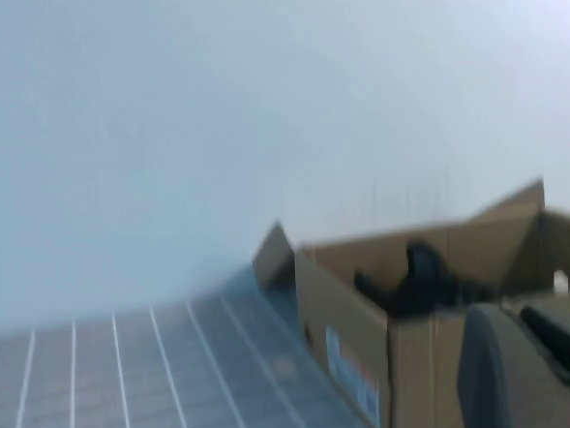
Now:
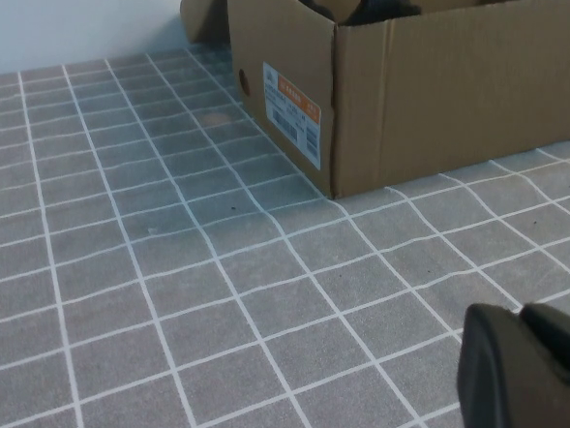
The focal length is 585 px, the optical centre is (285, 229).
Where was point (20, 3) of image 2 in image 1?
[122, 262]
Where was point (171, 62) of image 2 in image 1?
[243, 304]
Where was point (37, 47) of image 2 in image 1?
[131, 296]
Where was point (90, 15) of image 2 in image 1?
[178, 269]
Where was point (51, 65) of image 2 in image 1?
[141, 308]
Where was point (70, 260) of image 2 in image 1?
out of view
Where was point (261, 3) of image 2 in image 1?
[325, 281]
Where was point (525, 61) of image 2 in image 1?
hidden
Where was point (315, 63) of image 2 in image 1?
[372, 342]
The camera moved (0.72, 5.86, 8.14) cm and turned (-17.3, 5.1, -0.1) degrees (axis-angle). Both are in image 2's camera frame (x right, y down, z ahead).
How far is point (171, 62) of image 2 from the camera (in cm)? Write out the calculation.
Match in image 1: (243, 304)
Lens distortion: small
Without the rotation = (243, 304) rotated by (17.3, -5.1, 0.1) degrees = (189, 126)
Parallax in y = 126 − 62 = 64 px
Pixels from centre = 126 − 229 = -103 px
Depth = (focal length × move down − pixels from centre × move ahead) / parallax = (585 × 5.86 − (-103) × 8.14) / 64 = (3428.1 − (-838.42)) / 64 = 4266.52 / 64 = 66.7 cm
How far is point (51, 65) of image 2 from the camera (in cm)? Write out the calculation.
Match in image 1: (141, 308)
Lens distortion: small
Without the rotation = (141, 308) rotated by (17.3, -5.1, 0.1) degrees = (83, 129)
Parallax in y = 129 − 65 = 64 px
Pixels from centre = 129 − 229 = -100 px
Depth = (focal length × move down − pixels from centre × move ahead) / parallax = (585 × 5.86 − (-100) × 8.14) / 64 = (3428.1 − (-814)) / 64 = 4242.1 / 64 = 66.3 cm
